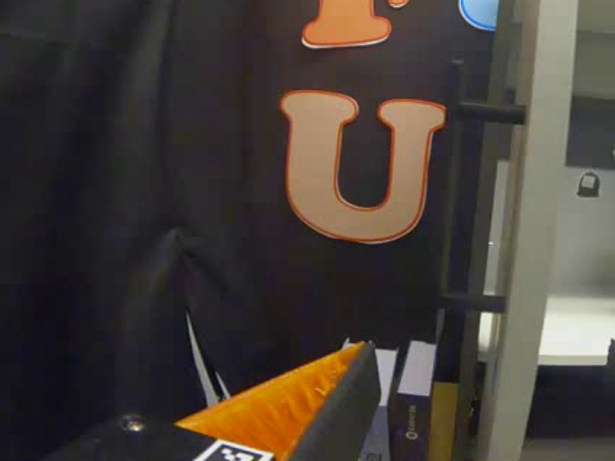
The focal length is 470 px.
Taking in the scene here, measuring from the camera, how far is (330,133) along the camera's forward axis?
862 millimetres

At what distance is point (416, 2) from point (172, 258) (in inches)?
30.00

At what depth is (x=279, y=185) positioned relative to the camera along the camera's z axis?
0.931 metres

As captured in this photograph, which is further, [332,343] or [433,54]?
[332,343]

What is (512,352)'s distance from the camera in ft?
0.555

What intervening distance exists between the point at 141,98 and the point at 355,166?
0.463 meters

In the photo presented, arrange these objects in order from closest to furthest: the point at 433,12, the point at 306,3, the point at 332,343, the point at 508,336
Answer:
the point at 508,336 → the point at 433,12 → the point at 306,3 → the point at 332,343

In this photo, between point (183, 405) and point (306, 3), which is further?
point (183, 405)

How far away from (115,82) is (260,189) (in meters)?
0.382

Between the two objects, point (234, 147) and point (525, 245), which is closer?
point (525, 245)

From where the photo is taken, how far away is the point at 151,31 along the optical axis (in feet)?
2.814

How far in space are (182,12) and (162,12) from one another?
0.051m

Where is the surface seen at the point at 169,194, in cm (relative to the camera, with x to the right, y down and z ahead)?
(-29.8, -6.9, 96.3)

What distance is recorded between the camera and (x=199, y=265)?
1002mm

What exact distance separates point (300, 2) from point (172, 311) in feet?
2.527

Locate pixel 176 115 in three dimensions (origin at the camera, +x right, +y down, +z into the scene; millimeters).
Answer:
(-289, -247, 934)

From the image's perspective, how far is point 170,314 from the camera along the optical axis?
0.975 meters

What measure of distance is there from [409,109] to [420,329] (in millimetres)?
482

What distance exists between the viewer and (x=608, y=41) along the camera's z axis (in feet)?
1.698

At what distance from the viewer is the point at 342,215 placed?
893mm

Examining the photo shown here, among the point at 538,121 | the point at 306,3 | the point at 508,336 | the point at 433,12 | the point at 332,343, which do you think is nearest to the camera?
the point at 538,121

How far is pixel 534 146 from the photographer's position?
14.8 cm

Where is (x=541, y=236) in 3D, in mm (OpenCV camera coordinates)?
(84, 5, 154)
